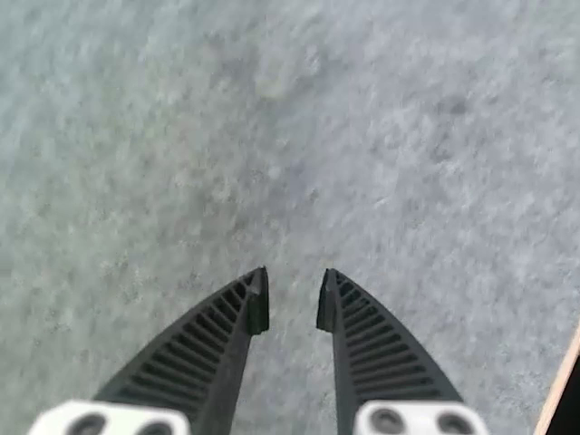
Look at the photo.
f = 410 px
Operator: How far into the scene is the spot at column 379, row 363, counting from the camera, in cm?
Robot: around 9.2cm
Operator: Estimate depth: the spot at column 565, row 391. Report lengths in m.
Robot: around 0.189m
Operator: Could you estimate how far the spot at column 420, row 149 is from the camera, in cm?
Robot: around 21.6cm
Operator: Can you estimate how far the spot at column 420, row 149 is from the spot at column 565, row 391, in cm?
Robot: around 13.3cm
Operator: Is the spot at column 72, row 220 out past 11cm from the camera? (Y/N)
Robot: Y
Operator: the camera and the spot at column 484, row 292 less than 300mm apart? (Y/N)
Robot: Y
